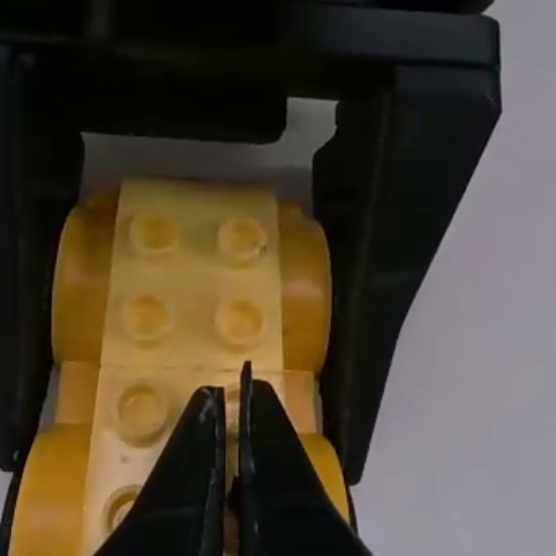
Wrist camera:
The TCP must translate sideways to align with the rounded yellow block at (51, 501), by 0.027 m left.
